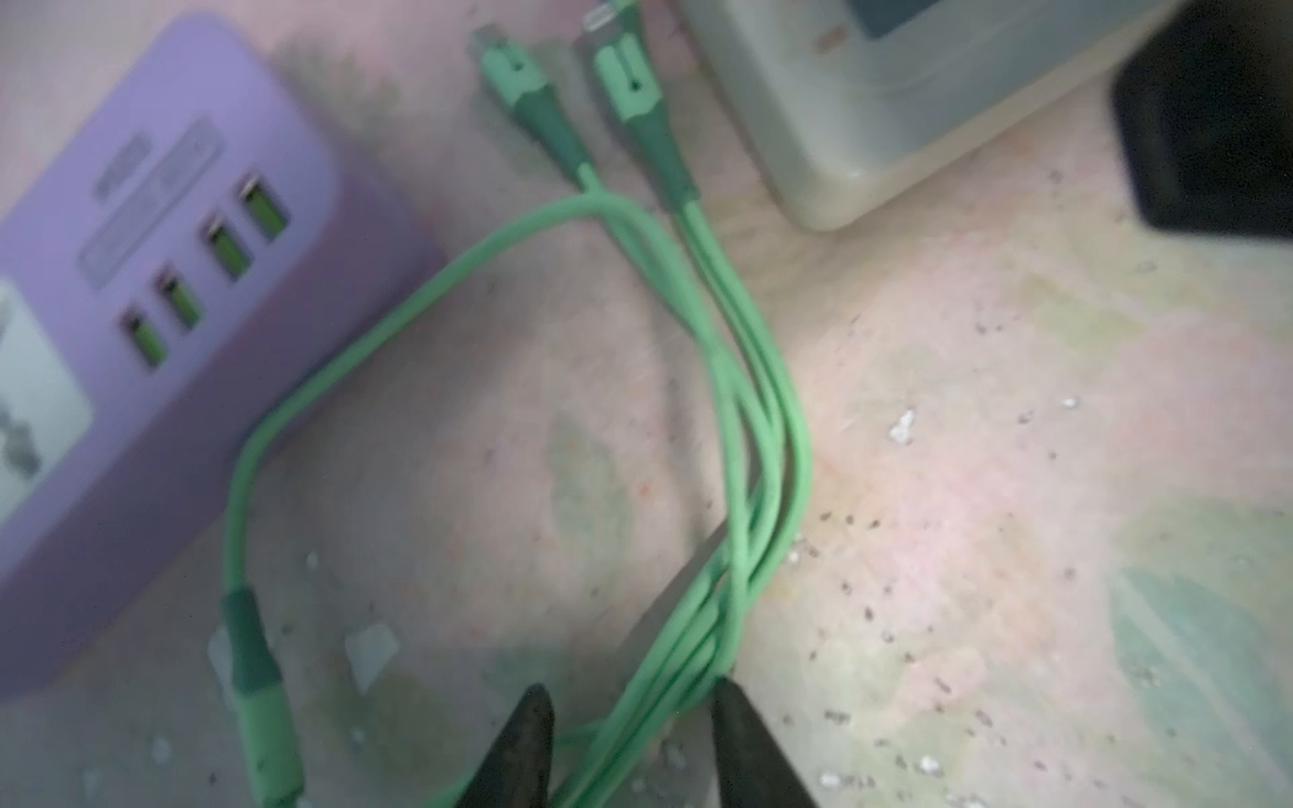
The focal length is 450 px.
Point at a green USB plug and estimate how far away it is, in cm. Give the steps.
Position in the image: (514, 74)
Endpoints: (513, 117), (553, 87)
Span in the image = sqrt((553 - 513)^2 + (117 - 87)^2) = 50 px
Physical span ≈ 1.1 cm
Distance from the camera = focal length * physical span / span in the image = 450 * 1.1 / 50 = 9.9 cm
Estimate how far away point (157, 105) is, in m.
0.08
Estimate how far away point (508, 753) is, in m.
0.07
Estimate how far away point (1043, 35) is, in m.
0.07
